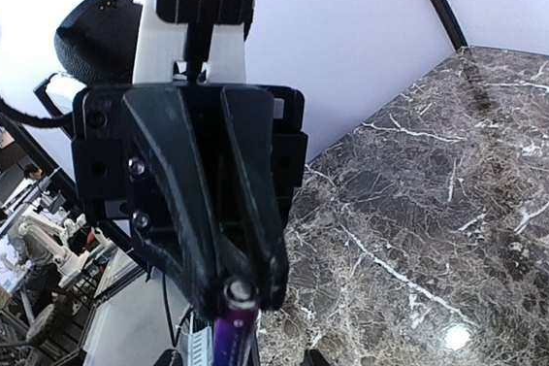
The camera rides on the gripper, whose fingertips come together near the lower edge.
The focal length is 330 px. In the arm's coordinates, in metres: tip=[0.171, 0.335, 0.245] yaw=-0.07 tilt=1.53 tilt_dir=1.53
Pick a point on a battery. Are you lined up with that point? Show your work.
Battery: pixel (236, 326)
Spot straight below the gripper: below the picture
Offset right in the picture ≈ 0.017 m
Offset up in the picture ≈ -0.009 m, ignoring height (the point only appears above the landing spot because of the viewpoint)
Picture right, in the arm's axes = (cos(yaw), sin(yaw)) = (cos(-0.07), sin(-0.07)) = (0.998, -0.070)
Picture up, in the arm's axes = (-sin(yaw), cos(yaw)) = (0.070, 0.998)
Move = offset right × picture right + offset up × picture up = 0.017 × (0.998, -0.070) + (-0.009) × (0.070, 0.998) = (0.016, -0.010) m
New position = tip + move = (0.171, 0.335) + (0.016, -0.010) = (0.187, 0.325) m
Length of the move = √(0.016² + (-0.010)²) = 0.019 m
Lined up (within 0.02 m)? 0.019 < 0.02, so yes
